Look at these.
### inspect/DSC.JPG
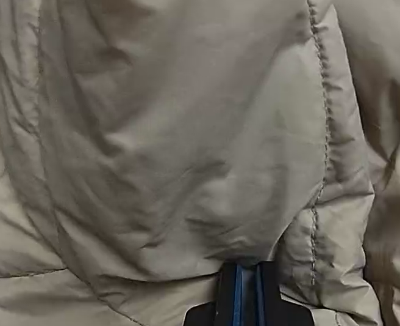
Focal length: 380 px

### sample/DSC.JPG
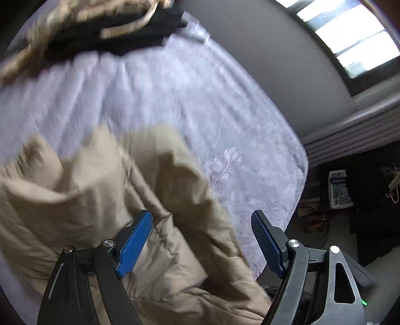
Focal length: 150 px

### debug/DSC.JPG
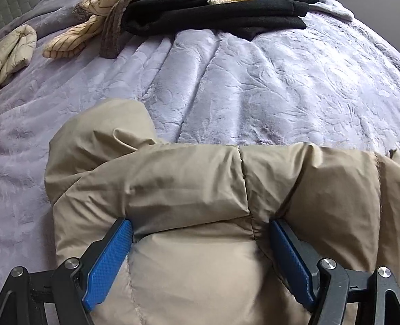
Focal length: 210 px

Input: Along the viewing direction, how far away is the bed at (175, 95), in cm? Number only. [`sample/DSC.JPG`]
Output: 32.4
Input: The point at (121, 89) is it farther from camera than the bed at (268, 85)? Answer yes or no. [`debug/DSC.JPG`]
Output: yes
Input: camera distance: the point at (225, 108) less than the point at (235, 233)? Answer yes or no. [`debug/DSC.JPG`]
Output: no
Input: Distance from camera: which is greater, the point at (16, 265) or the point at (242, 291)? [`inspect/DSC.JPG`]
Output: point at (16, 265)
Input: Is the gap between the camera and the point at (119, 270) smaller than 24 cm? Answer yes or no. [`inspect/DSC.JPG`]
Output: yes
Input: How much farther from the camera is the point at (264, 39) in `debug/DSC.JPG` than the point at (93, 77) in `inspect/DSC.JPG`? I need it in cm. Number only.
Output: 23.4
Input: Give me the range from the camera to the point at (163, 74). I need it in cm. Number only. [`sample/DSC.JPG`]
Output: 32.0
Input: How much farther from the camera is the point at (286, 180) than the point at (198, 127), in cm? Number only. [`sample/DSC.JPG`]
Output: 8.4
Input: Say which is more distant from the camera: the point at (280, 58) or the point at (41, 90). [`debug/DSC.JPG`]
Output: point at (41, 90)
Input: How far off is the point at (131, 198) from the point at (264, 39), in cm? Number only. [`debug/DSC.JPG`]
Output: 37.0
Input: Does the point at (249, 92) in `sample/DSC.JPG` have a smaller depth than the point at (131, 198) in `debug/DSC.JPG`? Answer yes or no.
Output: no
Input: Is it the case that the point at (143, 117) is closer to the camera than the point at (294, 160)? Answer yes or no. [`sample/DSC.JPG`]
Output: yes
